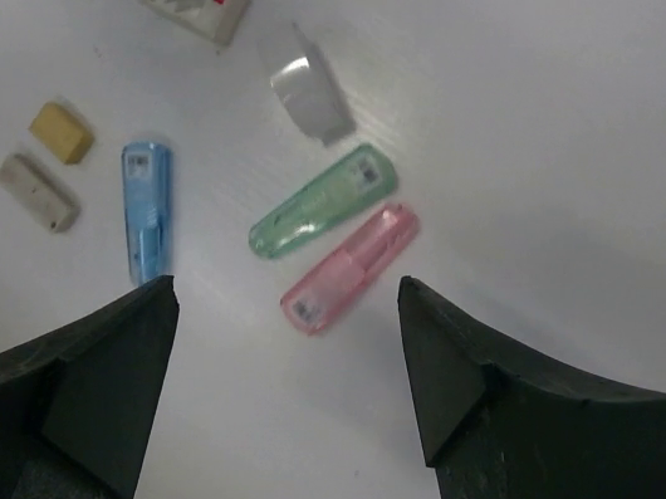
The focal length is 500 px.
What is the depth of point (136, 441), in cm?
11.4
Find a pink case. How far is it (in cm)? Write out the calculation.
Pixel: (321, 297)
Endpoints: (293, 322), (413, 213)
Span in the image = √((413 − 293)² + (322 − 213)²) = 162 px
Actual span ≈ 8.4 cm
Depth = focal length × actual span / span in the image = 500 × 8.4 / 162 = 25.9 cm
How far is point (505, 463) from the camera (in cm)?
6.9
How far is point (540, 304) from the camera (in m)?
0.24
